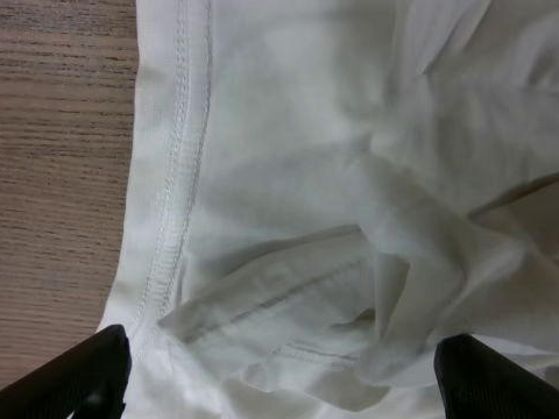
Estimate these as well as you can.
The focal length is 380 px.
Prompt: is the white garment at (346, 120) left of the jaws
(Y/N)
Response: N

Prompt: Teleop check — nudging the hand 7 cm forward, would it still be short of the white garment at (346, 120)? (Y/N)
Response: N

